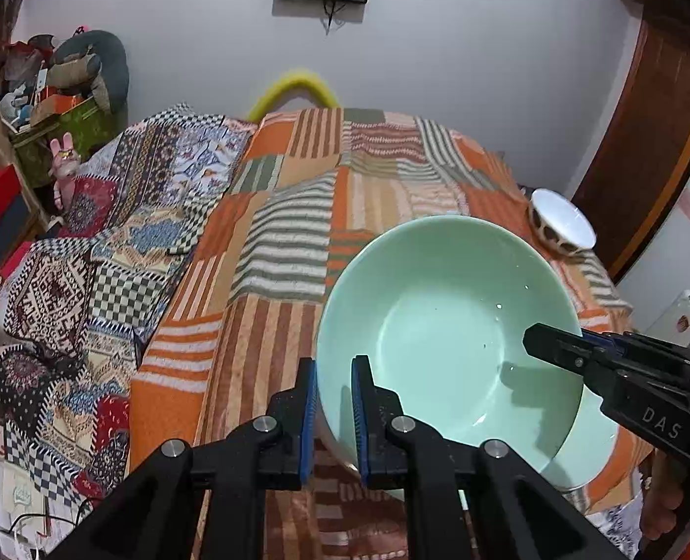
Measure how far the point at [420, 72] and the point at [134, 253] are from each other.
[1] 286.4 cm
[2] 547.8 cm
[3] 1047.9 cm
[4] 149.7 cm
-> [4]
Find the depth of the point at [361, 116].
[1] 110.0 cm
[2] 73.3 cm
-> [2]
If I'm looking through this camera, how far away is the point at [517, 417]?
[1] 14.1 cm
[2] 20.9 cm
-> [1]
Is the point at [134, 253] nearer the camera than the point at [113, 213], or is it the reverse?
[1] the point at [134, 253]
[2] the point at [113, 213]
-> [1]
